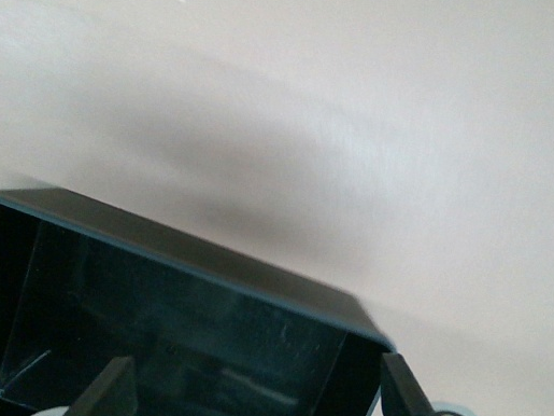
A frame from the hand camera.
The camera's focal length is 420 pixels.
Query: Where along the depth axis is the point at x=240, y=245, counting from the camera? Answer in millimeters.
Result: 375 mm
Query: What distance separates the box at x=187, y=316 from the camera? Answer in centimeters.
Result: 38.5 cm
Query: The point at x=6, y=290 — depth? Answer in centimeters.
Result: 37.0 cm
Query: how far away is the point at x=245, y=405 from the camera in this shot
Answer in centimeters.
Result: 39.5 cm
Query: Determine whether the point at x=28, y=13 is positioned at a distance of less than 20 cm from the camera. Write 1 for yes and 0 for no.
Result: 0
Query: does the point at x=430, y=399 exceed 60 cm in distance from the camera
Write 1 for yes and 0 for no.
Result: 0
